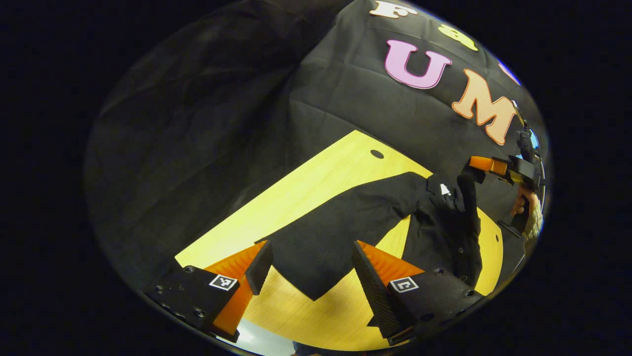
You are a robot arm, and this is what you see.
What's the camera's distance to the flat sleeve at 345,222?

About 26.4 cm.

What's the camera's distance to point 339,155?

About 43.1 cm.

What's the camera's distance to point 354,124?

About 68.5 cm.

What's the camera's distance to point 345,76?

About 58.0 cm.

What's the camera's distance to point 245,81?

About 40.7 cm.

